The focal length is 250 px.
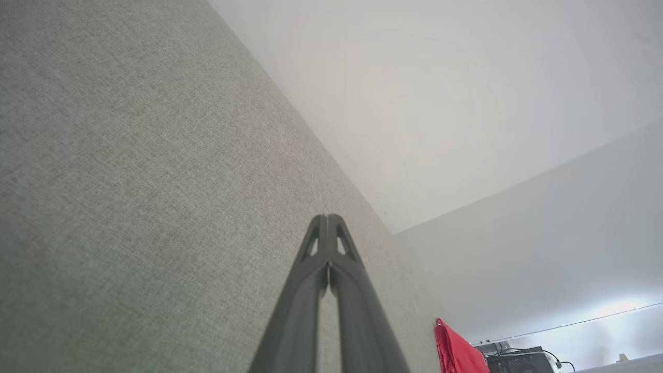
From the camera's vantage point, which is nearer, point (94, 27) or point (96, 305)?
point (96, 305)

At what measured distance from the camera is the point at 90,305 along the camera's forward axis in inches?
4.66

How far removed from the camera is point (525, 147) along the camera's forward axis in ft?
2.14

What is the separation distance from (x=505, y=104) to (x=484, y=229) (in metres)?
0.39

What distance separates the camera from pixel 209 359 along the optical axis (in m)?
0.15

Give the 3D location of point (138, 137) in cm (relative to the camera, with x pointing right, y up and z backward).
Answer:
(-13.2, 2.7, -17.0)

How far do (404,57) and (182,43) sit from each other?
46.2cm

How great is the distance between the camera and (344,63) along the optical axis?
0.59 metres

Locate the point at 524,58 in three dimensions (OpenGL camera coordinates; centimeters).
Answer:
(42.1, 25.7, -53.6)

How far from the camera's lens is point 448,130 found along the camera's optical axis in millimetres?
652

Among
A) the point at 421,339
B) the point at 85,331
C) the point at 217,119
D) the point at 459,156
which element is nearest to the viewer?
the point at 85,331

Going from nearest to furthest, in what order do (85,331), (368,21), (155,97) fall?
(85,331) < (155,97) < (368,21)

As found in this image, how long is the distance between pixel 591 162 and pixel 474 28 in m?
0.50

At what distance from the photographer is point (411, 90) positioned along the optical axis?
0.60 metres

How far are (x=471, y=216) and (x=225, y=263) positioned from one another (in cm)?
80.1

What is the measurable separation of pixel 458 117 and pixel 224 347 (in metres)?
0.66

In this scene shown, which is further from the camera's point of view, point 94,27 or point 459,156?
point 459,156

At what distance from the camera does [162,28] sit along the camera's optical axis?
242 mm

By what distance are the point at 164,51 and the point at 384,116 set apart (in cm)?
51.1

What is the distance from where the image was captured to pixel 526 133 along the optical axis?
0.63 m

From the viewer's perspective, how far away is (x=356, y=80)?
60.4cm

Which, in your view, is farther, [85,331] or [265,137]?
[265,137]

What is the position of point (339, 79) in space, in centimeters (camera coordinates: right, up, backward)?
(2.2, 23.2, -60.5)
